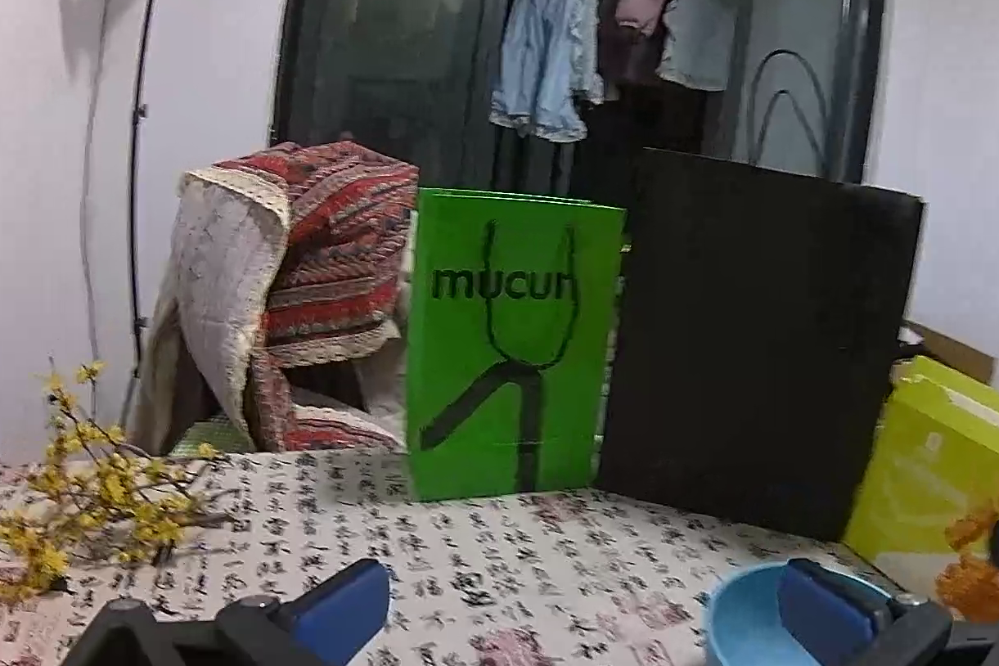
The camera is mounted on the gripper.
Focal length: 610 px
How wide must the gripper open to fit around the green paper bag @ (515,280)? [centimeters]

18.3

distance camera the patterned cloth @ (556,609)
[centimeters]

44.9

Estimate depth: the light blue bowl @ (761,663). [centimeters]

39.5

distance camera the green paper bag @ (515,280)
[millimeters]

516

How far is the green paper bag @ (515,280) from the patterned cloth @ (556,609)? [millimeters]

274

